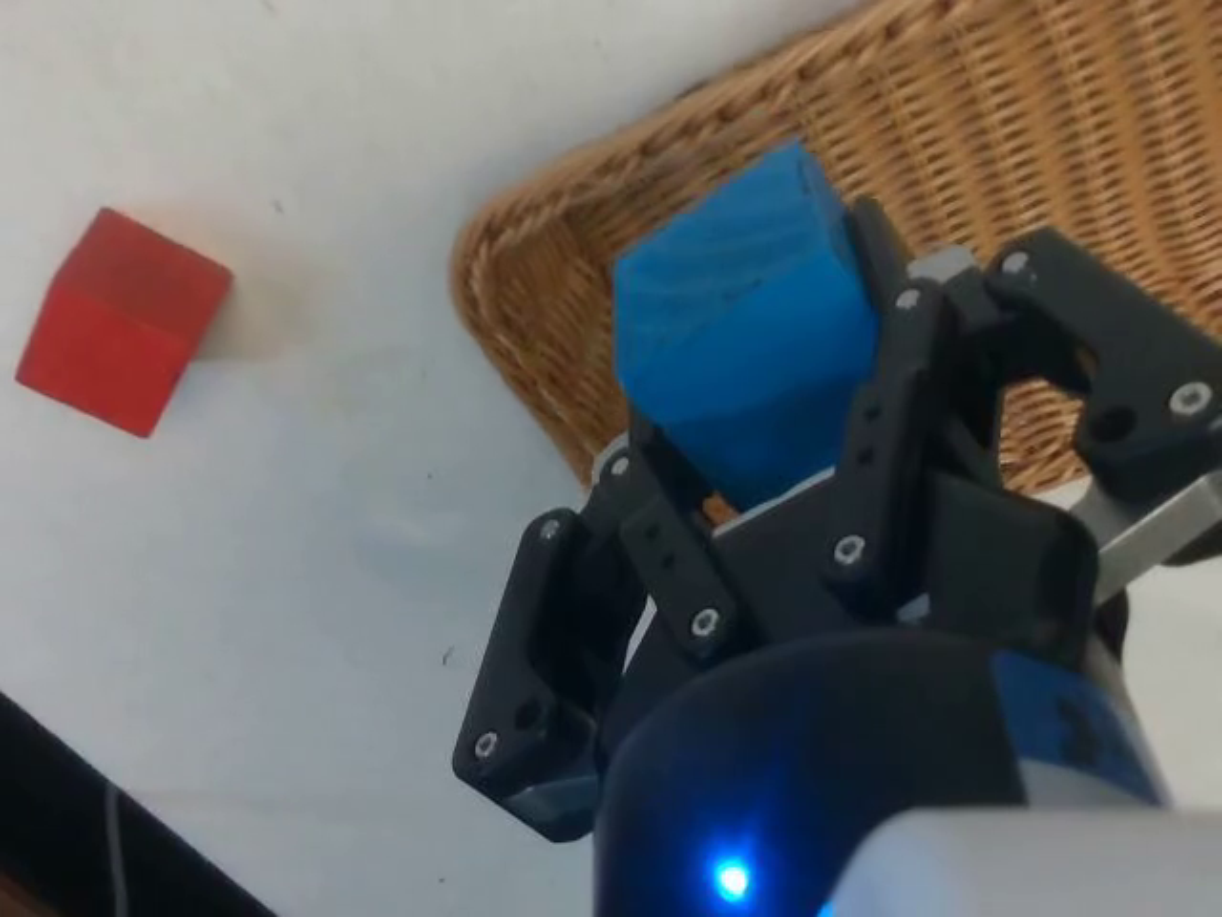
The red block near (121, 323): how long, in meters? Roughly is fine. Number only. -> 0.07
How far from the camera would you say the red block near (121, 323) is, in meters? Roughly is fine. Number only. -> 0.38
